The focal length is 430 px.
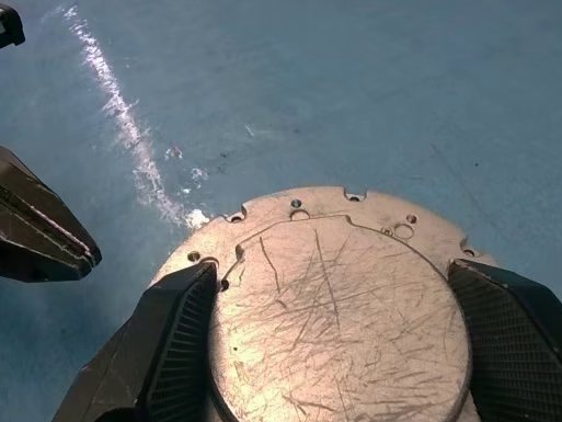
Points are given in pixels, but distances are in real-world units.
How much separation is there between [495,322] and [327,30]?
23.5cm

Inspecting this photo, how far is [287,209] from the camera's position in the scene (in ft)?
0.384

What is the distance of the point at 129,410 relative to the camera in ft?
0.193

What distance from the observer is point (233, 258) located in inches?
4.17

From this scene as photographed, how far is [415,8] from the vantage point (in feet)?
0.920

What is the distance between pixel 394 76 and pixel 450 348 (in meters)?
0.184

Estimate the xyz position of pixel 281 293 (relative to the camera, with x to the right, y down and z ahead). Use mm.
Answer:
(0, 18, 95)

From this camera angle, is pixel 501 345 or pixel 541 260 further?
pixel 541 260

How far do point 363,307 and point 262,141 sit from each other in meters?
0.135

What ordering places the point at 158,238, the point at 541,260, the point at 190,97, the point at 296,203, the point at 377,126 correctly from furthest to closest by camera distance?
1. the point at 190,97
2. the point at 377,126
3. the point at 158,238
4. the point at 541,260
5. the point at 296,203

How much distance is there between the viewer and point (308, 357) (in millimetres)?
84

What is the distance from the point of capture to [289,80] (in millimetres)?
243

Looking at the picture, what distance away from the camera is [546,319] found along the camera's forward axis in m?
0.070

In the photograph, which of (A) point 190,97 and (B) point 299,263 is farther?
(A) point 190,97

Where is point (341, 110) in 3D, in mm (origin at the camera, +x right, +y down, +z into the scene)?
(30, -51, 222)

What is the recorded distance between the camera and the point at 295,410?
0.076 m

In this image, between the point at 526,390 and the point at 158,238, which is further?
the point at 158,238

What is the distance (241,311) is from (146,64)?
0.226 meters

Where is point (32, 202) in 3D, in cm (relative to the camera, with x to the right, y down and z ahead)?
(-6.3, -0.2, 11.0)

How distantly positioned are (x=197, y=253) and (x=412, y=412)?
0.202 ft

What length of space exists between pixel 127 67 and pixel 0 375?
0.193 m

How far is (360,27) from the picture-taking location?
27.1 cm

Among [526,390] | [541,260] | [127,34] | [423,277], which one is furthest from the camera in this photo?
[127,34]
